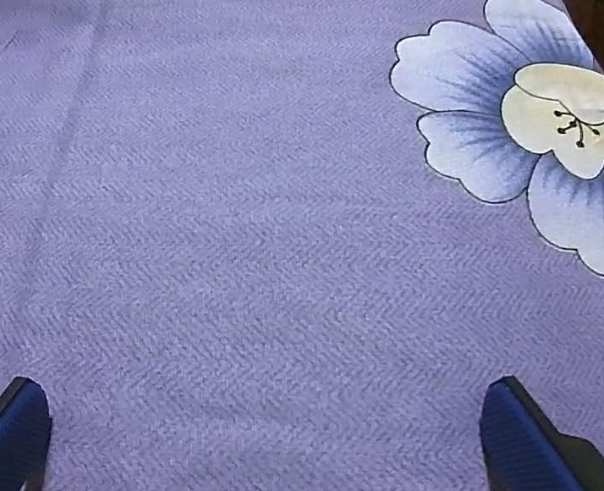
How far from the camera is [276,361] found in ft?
0.40

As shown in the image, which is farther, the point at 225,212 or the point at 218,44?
the point at 218,44

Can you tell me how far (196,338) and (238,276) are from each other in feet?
0.07

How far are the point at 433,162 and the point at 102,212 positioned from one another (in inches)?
4.01

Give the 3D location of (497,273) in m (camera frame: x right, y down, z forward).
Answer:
(0.055, 0.008, 0.138)

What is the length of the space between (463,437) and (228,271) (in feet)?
0.24

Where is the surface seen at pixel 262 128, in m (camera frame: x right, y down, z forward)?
(-0.012, -0.038, 0.164)

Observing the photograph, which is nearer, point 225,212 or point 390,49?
point 225,212

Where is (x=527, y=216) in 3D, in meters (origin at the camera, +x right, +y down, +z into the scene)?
(0.070, -0.009, 0.150)

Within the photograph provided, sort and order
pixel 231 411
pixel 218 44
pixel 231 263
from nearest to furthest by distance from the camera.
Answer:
pixel 231 411, pixel 231 263, pixel 218 44

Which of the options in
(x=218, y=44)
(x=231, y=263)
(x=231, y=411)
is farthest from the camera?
(x=218, y=44)

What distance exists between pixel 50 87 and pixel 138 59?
3.6cm

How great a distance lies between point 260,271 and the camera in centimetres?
13.5

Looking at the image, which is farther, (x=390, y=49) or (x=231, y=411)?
(x=390, y=49)

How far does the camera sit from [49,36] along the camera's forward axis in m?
0.19

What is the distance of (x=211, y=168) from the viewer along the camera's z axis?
0.15 m

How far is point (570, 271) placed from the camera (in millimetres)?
139

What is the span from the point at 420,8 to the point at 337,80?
0.06m

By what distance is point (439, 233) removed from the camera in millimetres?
145

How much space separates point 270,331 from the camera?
4.94 inches

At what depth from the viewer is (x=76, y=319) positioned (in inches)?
4.87

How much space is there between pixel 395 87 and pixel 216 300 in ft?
0.33

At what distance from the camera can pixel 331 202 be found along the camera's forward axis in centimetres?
14.9
